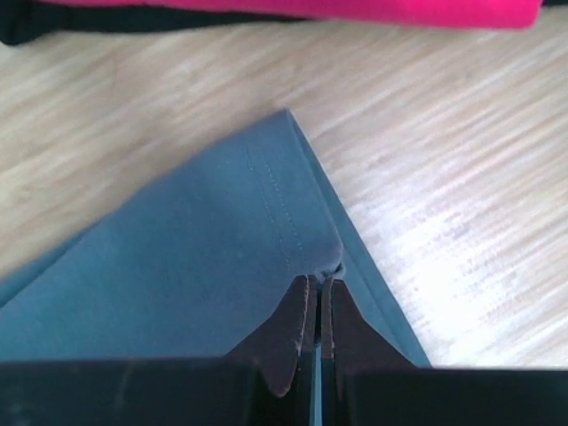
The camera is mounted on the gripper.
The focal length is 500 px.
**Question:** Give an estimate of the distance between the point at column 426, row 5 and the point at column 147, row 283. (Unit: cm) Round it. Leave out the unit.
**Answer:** 16

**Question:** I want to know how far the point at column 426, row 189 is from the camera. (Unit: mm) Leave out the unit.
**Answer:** 227

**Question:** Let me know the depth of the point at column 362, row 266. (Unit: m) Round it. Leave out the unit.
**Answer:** 0.23

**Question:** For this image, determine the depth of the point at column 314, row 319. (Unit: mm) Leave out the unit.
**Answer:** 110

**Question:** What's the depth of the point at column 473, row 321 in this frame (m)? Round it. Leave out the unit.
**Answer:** 0.23

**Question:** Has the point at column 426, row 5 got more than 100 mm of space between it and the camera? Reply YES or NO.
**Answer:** YES

